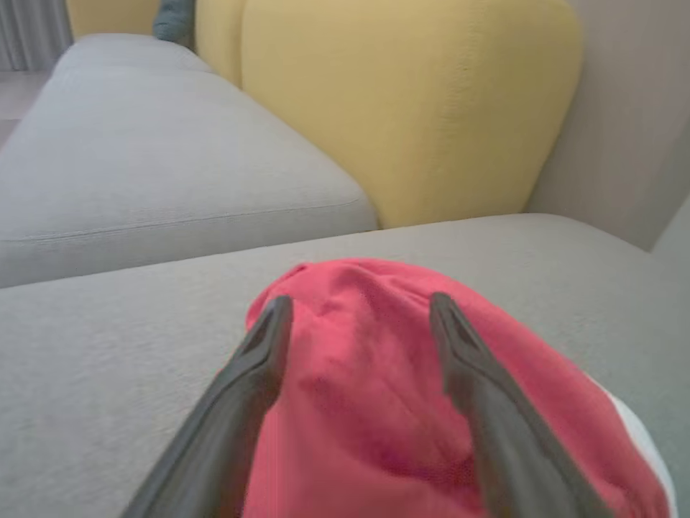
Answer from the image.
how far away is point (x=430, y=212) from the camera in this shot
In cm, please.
61 centimetres.
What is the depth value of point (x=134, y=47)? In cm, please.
159 centimetres.
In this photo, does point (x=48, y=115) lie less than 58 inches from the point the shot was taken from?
Yes.
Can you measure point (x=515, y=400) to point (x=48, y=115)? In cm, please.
91 centimetres.
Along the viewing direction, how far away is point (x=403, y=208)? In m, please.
0.63 metres.
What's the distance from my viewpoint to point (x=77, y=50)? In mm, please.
1412 millimetres.
